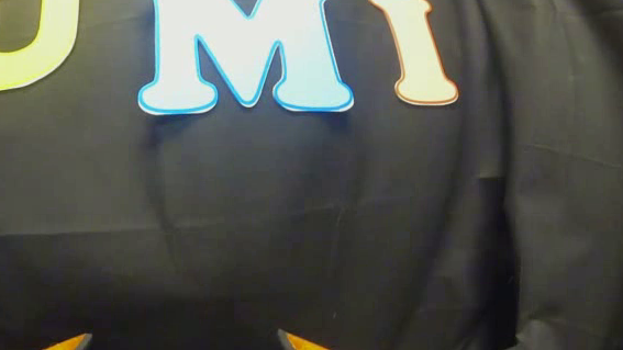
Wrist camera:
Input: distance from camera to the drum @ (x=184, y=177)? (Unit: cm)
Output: no drum in this image
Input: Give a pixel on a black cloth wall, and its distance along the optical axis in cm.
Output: (x=181, y=232), 49.8 cm
